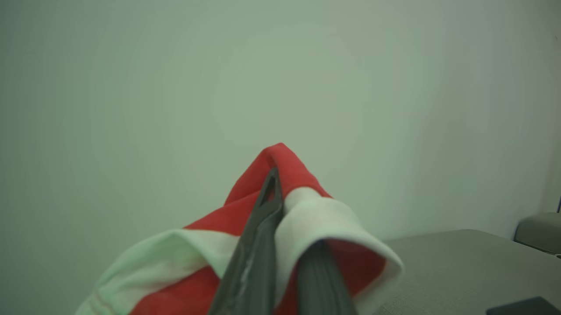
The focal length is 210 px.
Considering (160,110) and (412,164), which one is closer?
(160,110)

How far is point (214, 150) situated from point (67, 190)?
0.325m

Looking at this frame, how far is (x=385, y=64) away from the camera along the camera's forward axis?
699 mm

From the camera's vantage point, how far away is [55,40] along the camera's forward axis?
37.2 centimetres

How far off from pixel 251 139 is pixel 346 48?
39.9 cm

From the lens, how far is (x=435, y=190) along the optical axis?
3.064ft

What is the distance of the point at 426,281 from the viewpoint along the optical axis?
22.05 inches

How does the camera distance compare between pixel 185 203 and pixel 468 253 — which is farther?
pixel 468 253

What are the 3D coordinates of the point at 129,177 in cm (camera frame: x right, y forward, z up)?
(-35.3, 48.0, -2.2)

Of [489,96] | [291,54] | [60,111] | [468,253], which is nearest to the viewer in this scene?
[60,111]

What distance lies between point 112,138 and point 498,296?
1.018 m

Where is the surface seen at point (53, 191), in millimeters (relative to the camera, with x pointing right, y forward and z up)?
(-486, 423, -49)

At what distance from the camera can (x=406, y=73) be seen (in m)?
0.740

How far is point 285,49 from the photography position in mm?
559

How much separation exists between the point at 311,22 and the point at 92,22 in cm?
49.9

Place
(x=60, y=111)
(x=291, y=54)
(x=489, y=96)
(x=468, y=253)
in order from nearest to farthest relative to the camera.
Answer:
(x=60, y=111) < (x=291, y=54) < (x=468, y=253) < (x=489, y=96)

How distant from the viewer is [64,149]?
1.375 feet

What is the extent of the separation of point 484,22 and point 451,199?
769 mm

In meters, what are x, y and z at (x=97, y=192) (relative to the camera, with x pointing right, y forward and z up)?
(-0.412, 0.458, -0.054)

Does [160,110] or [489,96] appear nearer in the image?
[160,110]

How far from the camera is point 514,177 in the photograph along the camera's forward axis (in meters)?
1.183

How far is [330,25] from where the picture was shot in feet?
1.929

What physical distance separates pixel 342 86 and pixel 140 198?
64.0 centimetres
